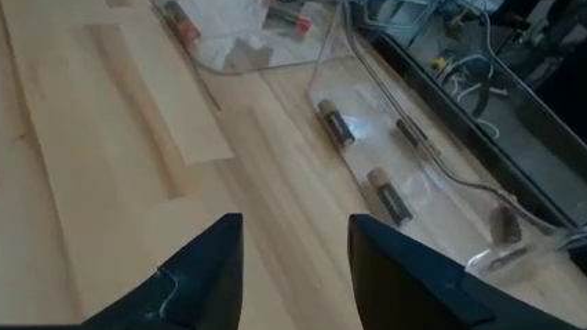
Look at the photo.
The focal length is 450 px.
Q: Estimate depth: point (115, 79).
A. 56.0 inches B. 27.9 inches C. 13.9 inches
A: C
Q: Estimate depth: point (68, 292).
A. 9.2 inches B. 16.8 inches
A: A
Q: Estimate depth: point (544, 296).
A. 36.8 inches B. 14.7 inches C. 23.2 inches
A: B
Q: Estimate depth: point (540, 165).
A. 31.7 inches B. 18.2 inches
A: B
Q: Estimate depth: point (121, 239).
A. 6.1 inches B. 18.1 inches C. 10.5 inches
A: C
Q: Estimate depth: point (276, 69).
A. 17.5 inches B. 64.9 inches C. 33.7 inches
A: A
